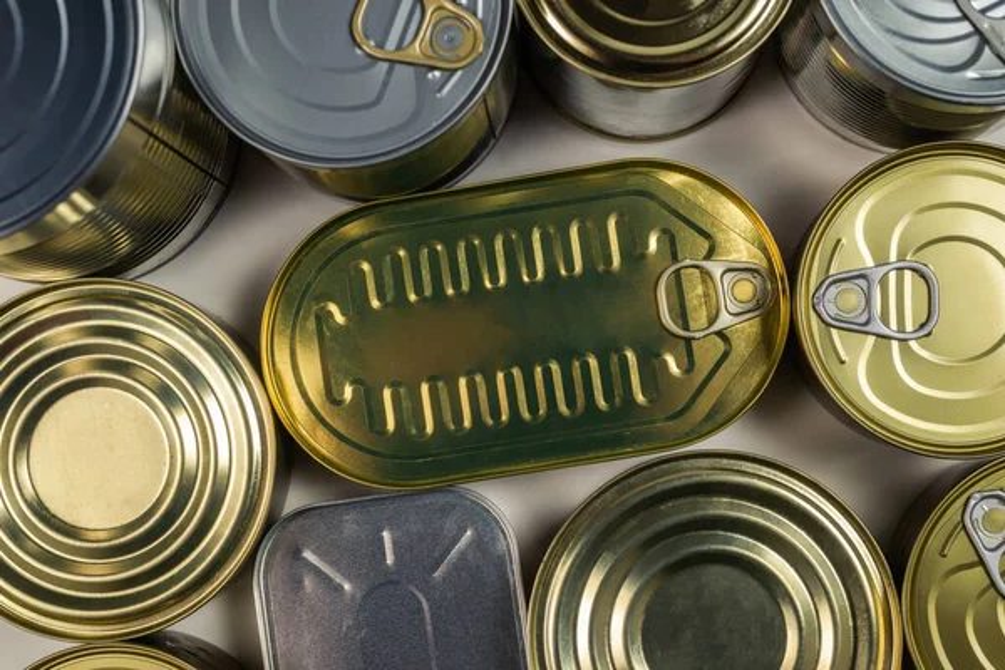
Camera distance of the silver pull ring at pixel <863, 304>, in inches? 14.7 inches
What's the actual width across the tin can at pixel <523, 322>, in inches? 3.1 inches
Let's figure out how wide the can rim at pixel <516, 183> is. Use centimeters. 8.0 centimeters
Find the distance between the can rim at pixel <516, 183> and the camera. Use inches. 15.5 inches
